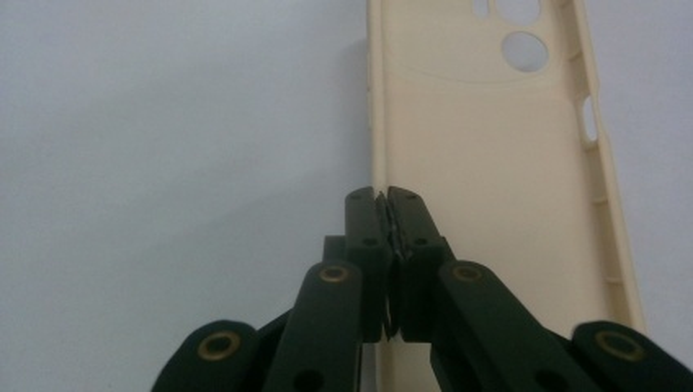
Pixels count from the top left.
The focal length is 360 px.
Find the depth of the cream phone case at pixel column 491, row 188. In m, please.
0.103m

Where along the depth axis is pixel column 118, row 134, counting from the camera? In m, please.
0.131m

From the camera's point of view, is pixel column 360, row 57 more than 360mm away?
nope

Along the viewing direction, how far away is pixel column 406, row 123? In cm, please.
10.8cm

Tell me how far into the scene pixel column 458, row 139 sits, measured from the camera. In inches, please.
4.2in

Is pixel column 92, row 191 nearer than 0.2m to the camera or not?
yep

